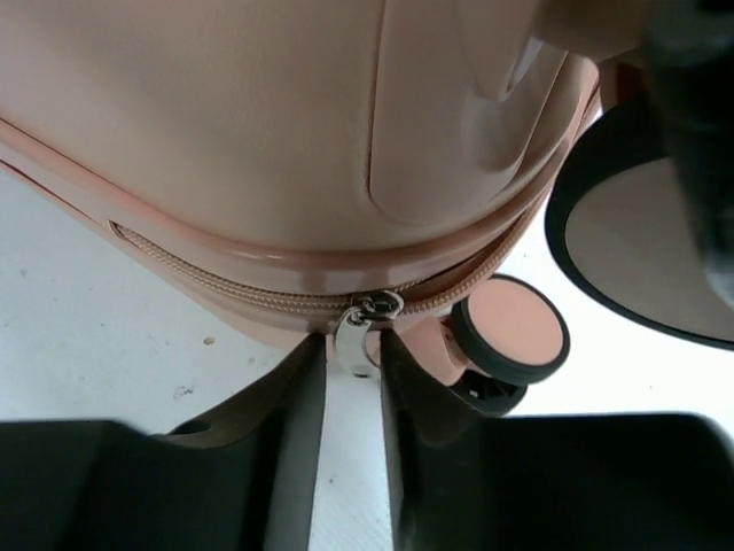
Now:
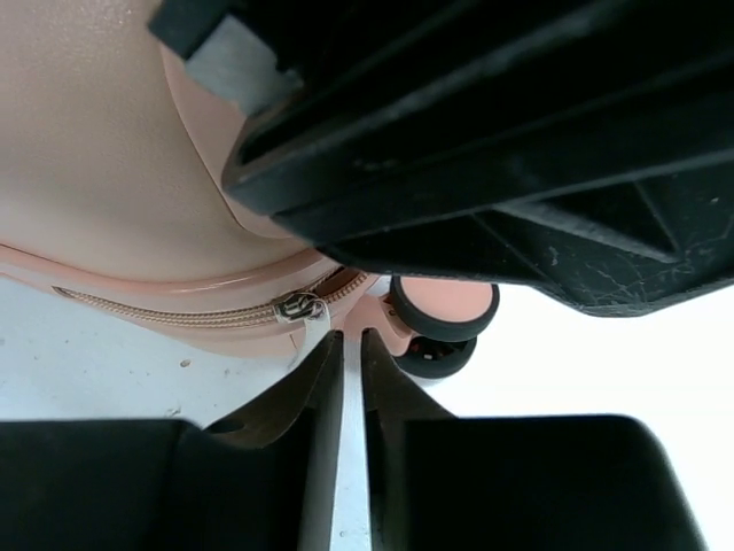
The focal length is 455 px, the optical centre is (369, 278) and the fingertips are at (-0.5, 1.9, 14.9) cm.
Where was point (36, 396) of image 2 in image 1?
[44, 339]
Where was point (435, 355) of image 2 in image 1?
[481, 393]
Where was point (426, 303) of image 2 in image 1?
[491, 335]
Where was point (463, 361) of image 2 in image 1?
[509, 406]
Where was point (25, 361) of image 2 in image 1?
[43, 300]
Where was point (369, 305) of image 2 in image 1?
[430, 325]
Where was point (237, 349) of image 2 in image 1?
[272, 337]
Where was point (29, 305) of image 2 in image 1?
[60, 242]
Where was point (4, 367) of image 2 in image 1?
[19, 301]
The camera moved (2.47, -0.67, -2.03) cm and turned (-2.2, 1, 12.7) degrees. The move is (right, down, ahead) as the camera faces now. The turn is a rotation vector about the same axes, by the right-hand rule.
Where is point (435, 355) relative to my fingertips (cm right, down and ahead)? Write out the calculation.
Same point in image 1: (481, 393)
Lens distortion: small
Corrected for the turn = (481, 393) rotated by (2.2, -1, -12.7) degrees = (492, 348)
Disparity in x = 492 - 435 = 57 px
Pixels from centre = 492 - 369 = 123 px
Depth = (focal length × move right - pixels from centre × move ahead) / disparity = (455 × 2.47 - 123 × (-2.03)) / 57 = (1123.85 - (-249.69)) / 57 = 1373.54 / 57 = 24.1 cm
Right of the camera = (x - centre x) × depth / focal length = (435 - 369) × 24.1 / 455 = 3.5 cm
Down from the camera = (y - centre y) × depth / focal length = (355 - 278) × 24.1 / 455 = 4.1 cm
Offset = (right, down, depth) - fingertips = (3.5, 4.1, 24.1) - (-0.5, 1.9, 14.9) = (4.0, 2.2, 9.2) cm
If I closed now, would that point be between the fingertips? no
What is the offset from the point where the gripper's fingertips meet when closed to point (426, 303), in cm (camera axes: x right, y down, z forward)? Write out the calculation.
Same point in image 1: (491, 335)
Lens distortion: small
Corrected for the turn = (491, 335) rotated by (2.2, -1, -12.7) degrees = (490, 290)
Disparity in x = 490 - 426 = 64 px
Pixels from centre = 490 - 369 = 121 px
Depth = (focal length × move right - pixels from centre × move ahead) / disparity = (455 × 2.47 - 121 × (-2.03)) / 64 = (1123.85 - (-245.63)) / 64 = 1369.48 / 64 = 21.4 cm
Right of the camera = (x - centre x) × depth / focal length = (426 - 369) × 21.4 / 455 = 2.7 cm
Down from the camera = (y - centre y) × depth / focal length = (303 - 278) × 21.4 / 455 = 1.2 cm
Offset = (right, down, depth) - fingertips = (2.7, 1.2, 21.4) - (-0.5, 1.9, 14.9) = (3.2, -0.7, 6.5) cm
If I closed now, would that point be between the fingertips? no
